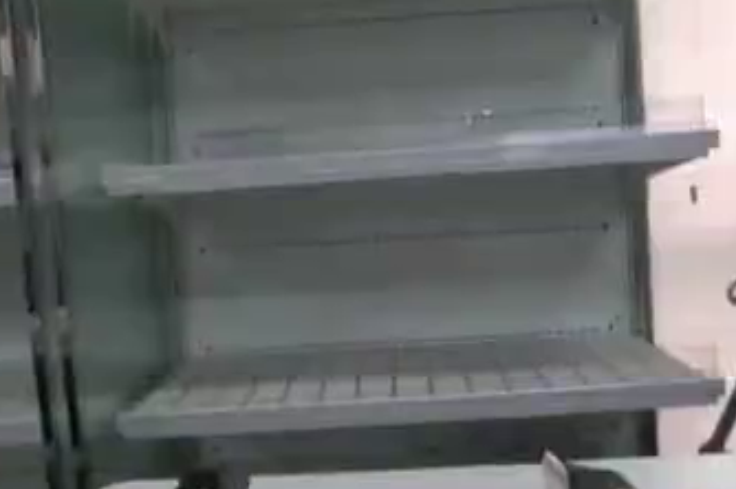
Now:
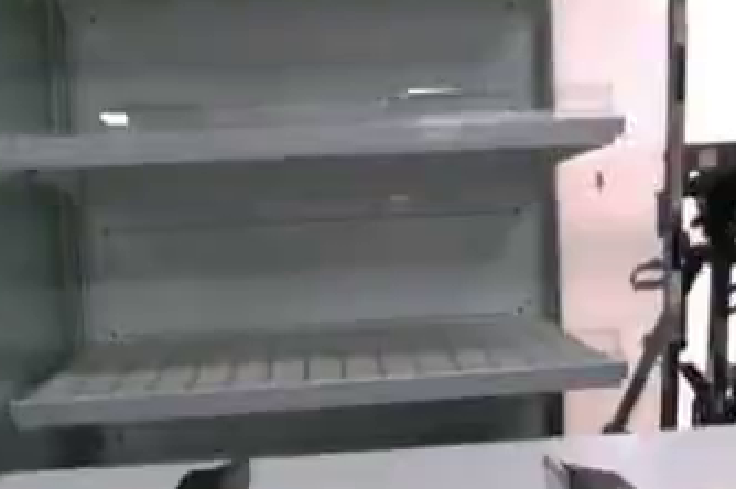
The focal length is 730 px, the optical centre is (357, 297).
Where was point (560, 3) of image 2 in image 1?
[648, 15]
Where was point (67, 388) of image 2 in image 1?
[169, 401]
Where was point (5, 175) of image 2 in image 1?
[113, 200]
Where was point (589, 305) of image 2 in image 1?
[683, 320]
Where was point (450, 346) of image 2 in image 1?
[538, 363]
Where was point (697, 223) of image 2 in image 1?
out of view
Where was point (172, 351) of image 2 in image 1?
[265, 366]
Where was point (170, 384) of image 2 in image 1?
[264, 398]
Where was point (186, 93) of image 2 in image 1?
[277, 118]
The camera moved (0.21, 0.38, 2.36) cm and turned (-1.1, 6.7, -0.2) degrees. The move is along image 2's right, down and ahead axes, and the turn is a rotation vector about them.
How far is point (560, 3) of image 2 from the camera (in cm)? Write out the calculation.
In image 1: (648, 15)
Lens distortion: small
Without the rotation = (648, 15) rotated by (1.1, -6.7, 0.2) degrees = (556, 11)
Shift in y = 11 − 3 = 8 px, too small to triangulate
Depth by eye ≈ 145.8 cm
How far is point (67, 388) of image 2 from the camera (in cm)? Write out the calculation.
In image 1: (169, 401)
Lens distortion: small
Without the rotation = (169, 401) rotated by (1.1, -6.7, 0.2) degrees = (75, 390)
Shift in x = 75 − 67 = 8 px, too small to triangulate
Depth by eye ≈ 108.8 cm
